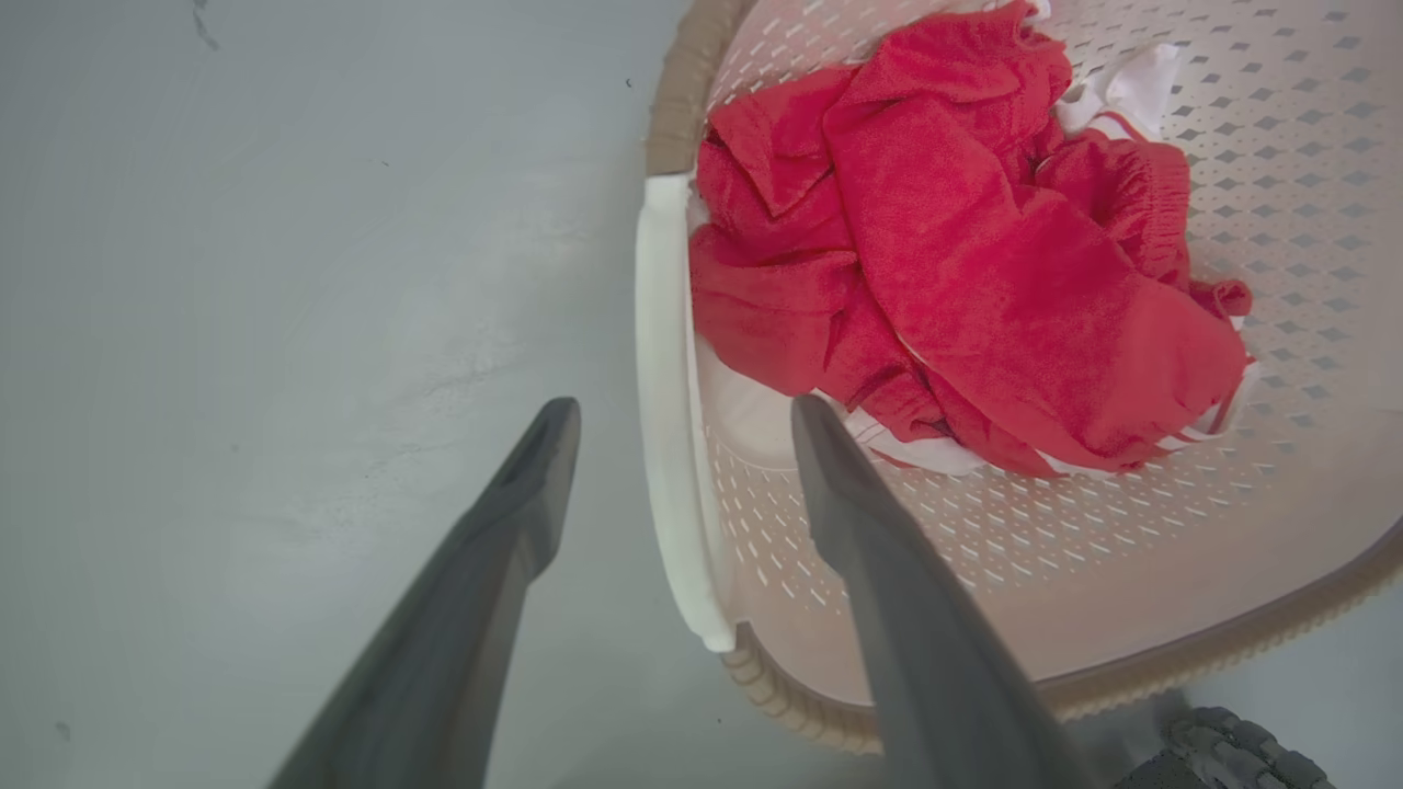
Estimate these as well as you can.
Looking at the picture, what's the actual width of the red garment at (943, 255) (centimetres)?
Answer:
22.1 cm
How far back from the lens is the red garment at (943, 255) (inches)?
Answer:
9.6 in
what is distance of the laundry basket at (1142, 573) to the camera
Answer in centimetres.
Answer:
22.7 cm
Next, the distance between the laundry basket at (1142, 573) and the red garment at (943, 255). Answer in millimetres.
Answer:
165 mm
